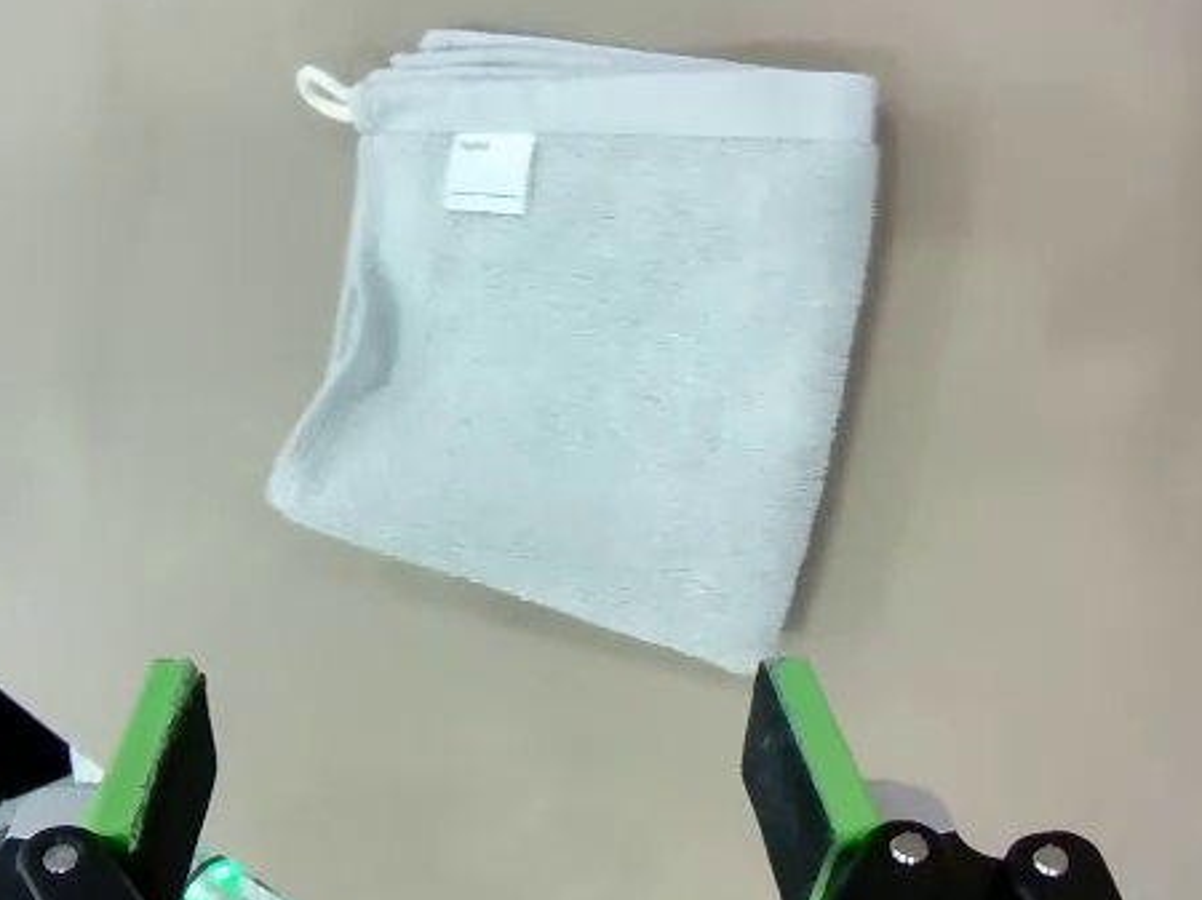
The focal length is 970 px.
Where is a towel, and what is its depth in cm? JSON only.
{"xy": [594, 359], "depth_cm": 30.3}
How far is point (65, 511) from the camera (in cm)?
51.9
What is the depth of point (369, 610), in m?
0.39
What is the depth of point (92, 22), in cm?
45.8
